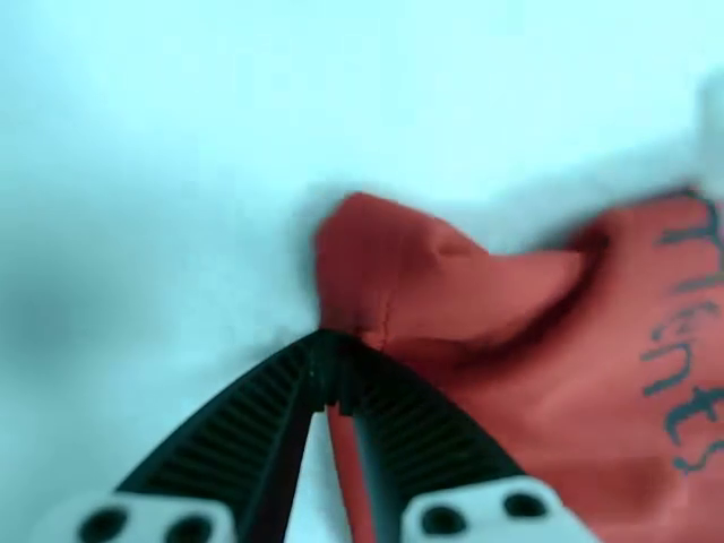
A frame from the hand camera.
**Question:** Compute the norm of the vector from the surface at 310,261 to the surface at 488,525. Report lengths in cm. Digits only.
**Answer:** 7.5

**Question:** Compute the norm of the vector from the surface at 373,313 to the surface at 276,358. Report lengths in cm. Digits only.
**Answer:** 2.7

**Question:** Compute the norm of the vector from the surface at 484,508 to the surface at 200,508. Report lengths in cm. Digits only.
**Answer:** 4.1

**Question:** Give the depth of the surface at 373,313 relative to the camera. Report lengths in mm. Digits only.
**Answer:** 129

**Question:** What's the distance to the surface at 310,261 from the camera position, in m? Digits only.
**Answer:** 0.129

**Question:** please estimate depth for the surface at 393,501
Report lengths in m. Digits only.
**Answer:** 0.080

